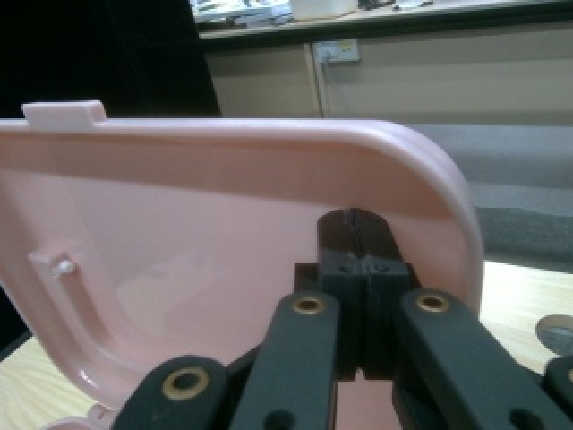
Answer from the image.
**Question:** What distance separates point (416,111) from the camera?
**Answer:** 58.9 in

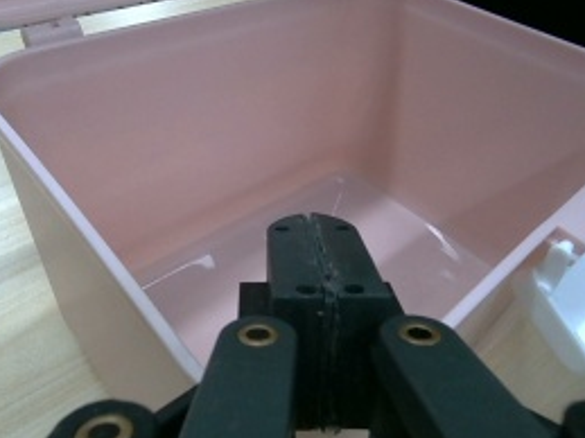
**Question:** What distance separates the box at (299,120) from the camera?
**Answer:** 11.3 in

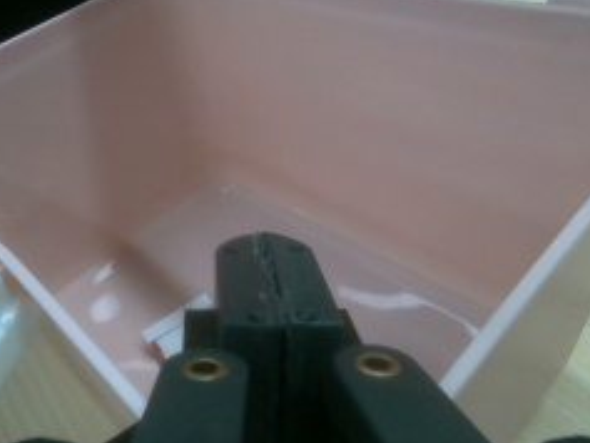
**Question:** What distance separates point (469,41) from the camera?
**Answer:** 7.9 in

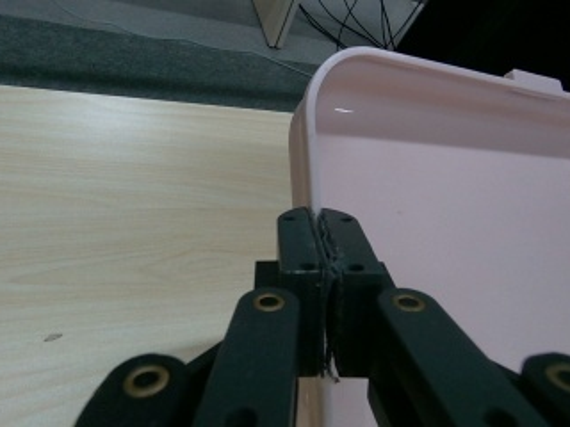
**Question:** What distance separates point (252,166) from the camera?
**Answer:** 13.4 in

